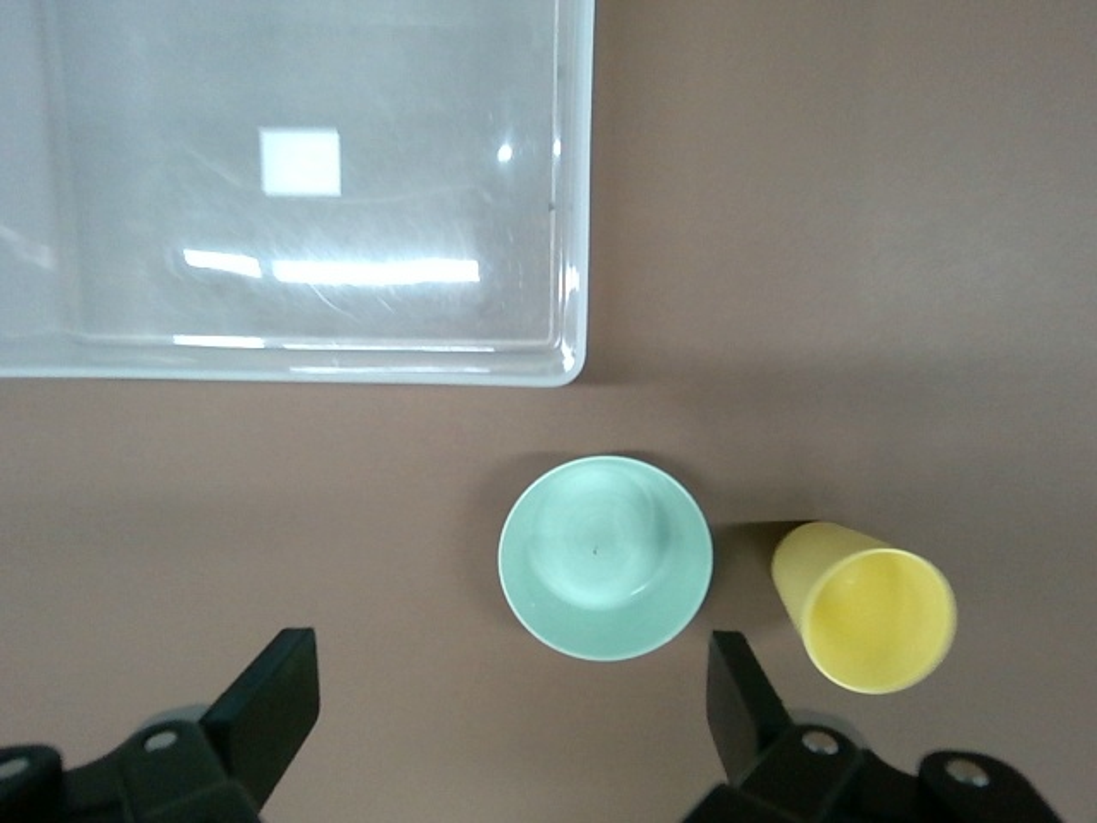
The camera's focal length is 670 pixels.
Question: So if the bowl at pixel <607, 540> were to go to where the cup at pixel <869, 604> is, what's that move in the camera's left/right, up/down and forward/back? Use centimeters. Use signs: + is right and up and forward. Format: JSON
Answer: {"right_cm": 15.3, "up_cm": -3.4, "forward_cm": -2.0}

Question: Would the robot find the bowl at pixel <607, 540> too wide for its fingers, which open to 30 cm? Format: JSON
Answer: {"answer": false}

